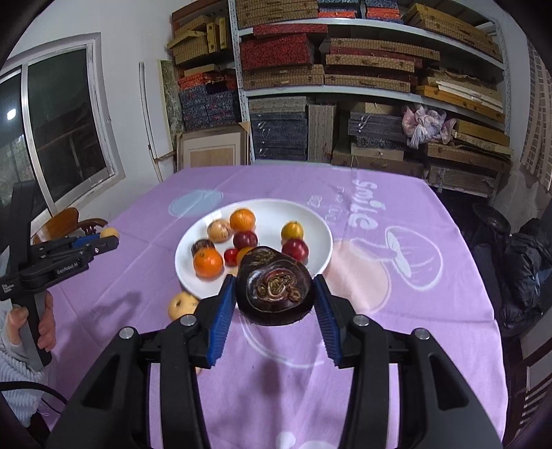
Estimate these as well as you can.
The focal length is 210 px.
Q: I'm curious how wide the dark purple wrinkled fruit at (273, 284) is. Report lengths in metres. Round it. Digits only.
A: 0.04
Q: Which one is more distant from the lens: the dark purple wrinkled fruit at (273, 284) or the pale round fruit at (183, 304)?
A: pale round fruit
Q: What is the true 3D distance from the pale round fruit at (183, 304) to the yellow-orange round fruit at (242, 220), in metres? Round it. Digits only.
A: 0.19
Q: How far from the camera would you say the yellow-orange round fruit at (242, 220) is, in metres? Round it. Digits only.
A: 0.38
